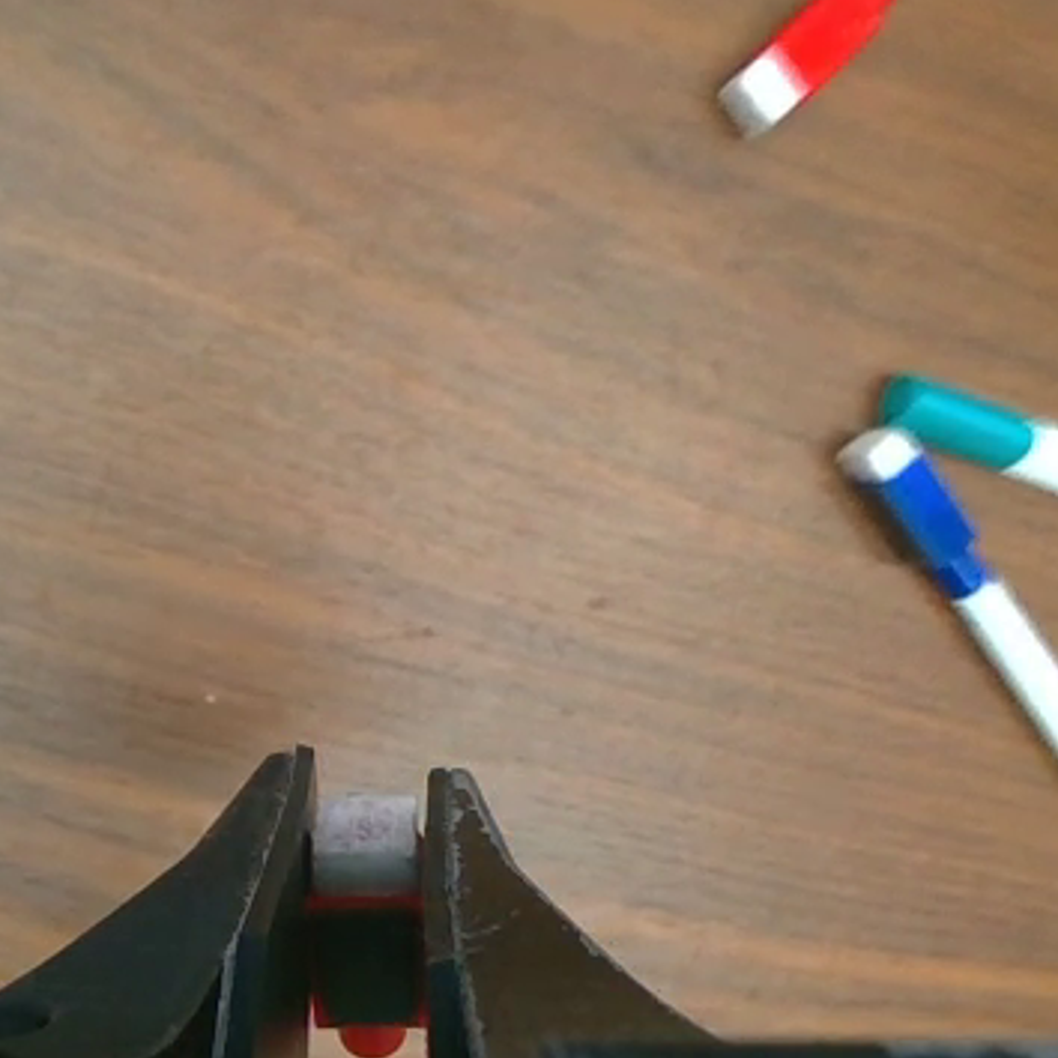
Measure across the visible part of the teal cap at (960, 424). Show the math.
Real size ≈ 3.2 cm
Edges: (884, 398), (1028, 447)
Apparent size = √((1028 − 884)² + (447 − 398)²) = 152 px
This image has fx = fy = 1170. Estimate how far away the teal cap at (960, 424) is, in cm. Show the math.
Distance from the camera = focal length × real size ÷ apparent size = 1170 × 3.2 ÷ 152 = 24.6 cm
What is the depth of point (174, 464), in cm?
21.2
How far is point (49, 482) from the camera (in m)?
0.21
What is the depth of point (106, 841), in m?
0.22
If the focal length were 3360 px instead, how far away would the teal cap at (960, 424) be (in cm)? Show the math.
Distance from the camera = focal length × real size ÷ apparent size = 3360 × 3.2 ÷ 152 = 70.7 cm
